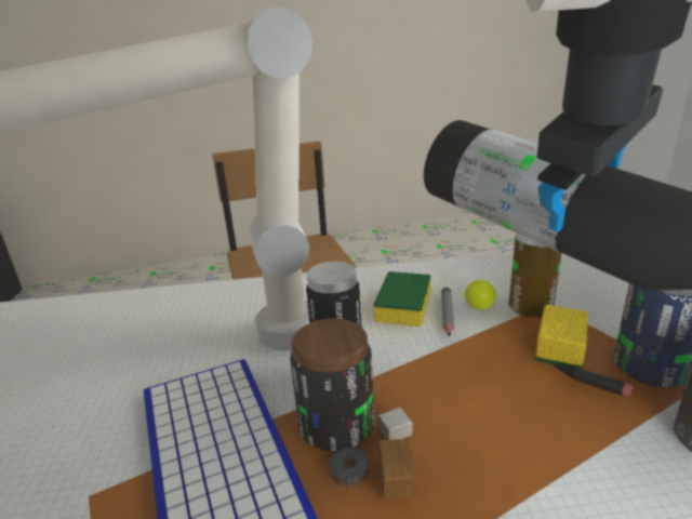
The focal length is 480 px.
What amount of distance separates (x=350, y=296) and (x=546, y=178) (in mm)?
252

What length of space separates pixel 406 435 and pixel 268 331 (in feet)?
0.81

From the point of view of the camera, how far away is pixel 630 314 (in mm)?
567

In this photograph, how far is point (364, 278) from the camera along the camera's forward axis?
0.87 metres

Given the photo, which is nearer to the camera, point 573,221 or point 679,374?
point 573,221

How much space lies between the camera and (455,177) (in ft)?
1.61

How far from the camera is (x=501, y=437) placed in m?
0.52

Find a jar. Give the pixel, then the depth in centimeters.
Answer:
(333, 384), 46.7 centimeters

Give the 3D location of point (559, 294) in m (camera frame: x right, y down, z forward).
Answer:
(0.345, 0.057, 0.781)

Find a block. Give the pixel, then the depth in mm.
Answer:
[395, 424], 515 mm

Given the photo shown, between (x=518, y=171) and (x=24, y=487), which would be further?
(x=24, y=487)

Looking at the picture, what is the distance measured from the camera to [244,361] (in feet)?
2.10

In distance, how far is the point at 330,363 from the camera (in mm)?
461

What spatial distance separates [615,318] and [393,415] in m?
0.40

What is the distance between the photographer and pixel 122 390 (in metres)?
0.62

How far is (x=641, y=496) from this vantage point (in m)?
0.44

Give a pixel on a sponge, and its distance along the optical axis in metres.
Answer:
[402,298], 0.730 metres

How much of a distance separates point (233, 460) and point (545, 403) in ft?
1.16

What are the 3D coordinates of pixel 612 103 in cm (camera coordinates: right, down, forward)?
(18.9, -11.1, 34.3)

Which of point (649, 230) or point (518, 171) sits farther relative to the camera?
point (518, 171)

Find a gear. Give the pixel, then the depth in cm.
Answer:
[353,473], 47.2 cm
